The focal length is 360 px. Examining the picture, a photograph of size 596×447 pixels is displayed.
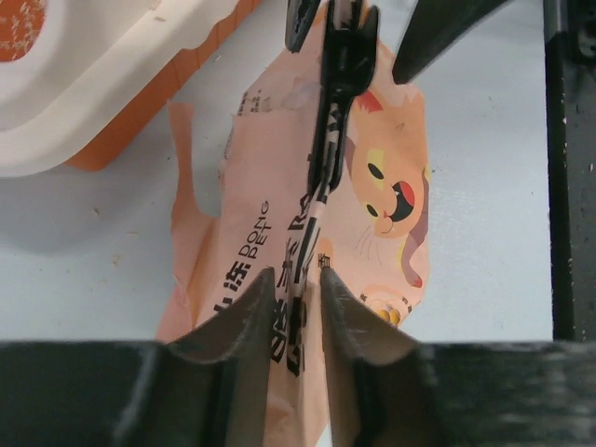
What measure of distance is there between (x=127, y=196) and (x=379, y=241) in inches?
8.74

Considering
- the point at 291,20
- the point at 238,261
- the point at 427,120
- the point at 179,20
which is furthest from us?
the point at 427,120

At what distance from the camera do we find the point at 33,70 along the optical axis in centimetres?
18.8

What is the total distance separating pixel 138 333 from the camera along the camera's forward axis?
11.17 inches

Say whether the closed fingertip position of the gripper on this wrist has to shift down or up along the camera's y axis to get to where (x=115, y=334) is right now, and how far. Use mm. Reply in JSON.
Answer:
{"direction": "down", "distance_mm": 67}

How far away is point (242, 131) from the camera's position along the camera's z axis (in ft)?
0.70

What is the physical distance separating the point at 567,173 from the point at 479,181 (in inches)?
3.34

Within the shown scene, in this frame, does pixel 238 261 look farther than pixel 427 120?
No

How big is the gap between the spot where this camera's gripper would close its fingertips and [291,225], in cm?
2.1

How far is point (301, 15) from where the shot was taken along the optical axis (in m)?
0.13

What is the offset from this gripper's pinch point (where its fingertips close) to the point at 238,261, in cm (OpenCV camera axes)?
(-2.9, -0.1, 3.0)

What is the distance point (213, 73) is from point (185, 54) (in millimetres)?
51

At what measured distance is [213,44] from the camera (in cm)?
31.4

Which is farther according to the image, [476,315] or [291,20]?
[476,315]

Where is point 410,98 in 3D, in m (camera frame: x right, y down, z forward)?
(0.065, -0.076, 0.216)

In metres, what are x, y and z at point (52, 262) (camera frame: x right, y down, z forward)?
(-0.201, 0.029, 0.291)

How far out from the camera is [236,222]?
194 mm

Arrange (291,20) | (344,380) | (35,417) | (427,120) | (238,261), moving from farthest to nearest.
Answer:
1. (427,120)
2. (238,261)
3. (291,20)
4. (344,380)
5. (35,417)

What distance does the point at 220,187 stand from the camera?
0.992ft

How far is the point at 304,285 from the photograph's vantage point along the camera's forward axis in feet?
0.46

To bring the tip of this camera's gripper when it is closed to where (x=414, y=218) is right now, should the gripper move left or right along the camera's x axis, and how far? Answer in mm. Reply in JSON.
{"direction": "right", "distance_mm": 70}

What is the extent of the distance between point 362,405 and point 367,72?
0.12 m

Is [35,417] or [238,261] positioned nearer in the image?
[35,417]

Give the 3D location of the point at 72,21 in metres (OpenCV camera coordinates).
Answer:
(-0.119, -0.106, 0.186)

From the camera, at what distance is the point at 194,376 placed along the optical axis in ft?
0.14

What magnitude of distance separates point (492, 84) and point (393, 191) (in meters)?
0.23

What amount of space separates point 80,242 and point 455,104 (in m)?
0.35
